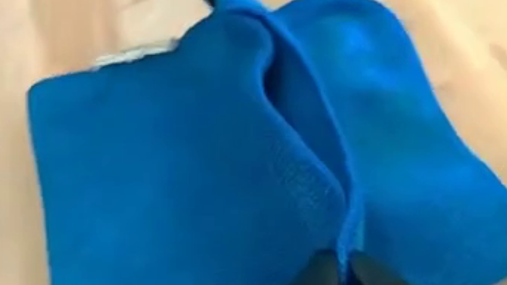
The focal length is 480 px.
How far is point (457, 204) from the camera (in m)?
0.16
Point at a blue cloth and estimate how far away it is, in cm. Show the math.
Location: (244, 151)
Endpoints: (46, 224), (442, 115)
Size in pixels = sqrt((442 - 46)^2 + (224 - 115)^2) = 411 px
Real size ≈ 15.4 cm
Depth = focal length * real size / size in pixels = 480 * 15.4 / 411 = 18.0 cm
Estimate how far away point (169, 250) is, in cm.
16.9
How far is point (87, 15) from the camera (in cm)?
24.7
